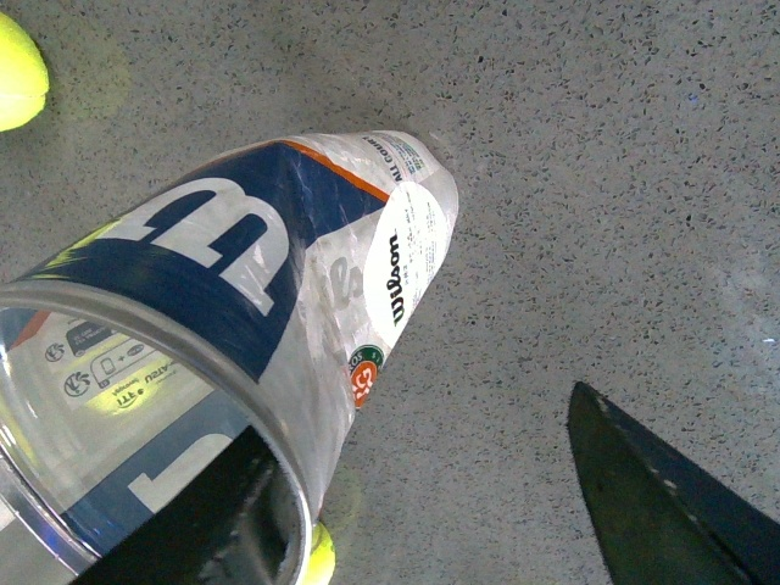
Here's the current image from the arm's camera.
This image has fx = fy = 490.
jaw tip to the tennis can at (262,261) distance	1.8 inches.
